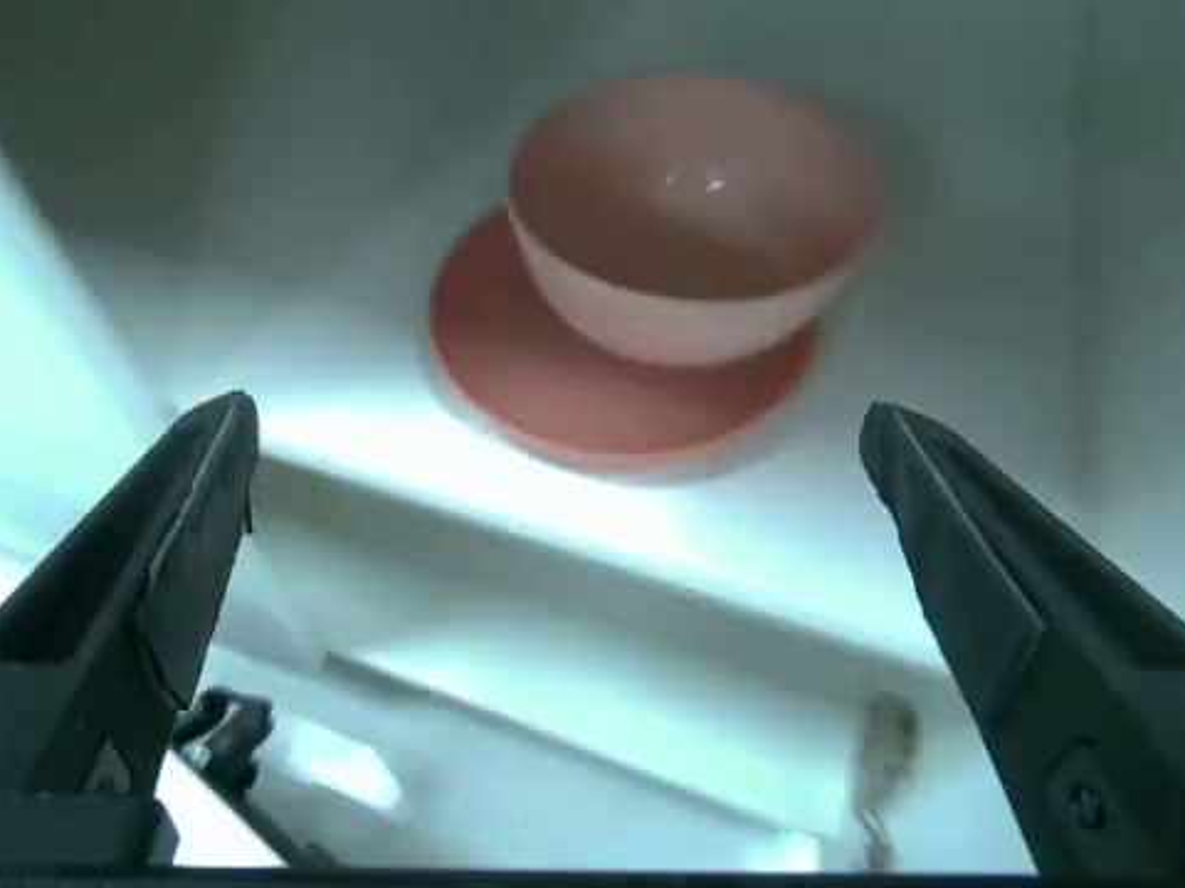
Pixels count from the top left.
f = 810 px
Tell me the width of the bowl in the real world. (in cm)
14.2
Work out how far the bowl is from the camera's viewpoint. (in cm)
34.7
